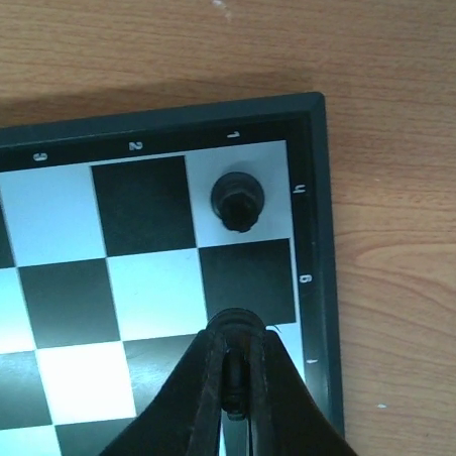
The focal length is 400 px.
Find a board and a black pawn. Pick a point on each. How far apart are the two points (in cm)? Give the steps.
Board: pixel (76, 254), depth ~ 13.5 cm
Black pawn: pixel (237, 193), depth ~ 12.1 cm
Offset across the image ~ 5.9 cm
Depth offset = 13.5 - 12.1 = 1.4 cm
Distance = sqrt(offset across the image**2 + depth offset**2) = sqrt(5.9**2 + 1.4**2) = 6.1 cm
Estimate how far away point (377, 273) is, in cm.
15.6
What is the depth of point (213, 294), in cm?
13.8
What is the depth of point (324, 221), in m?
0.134
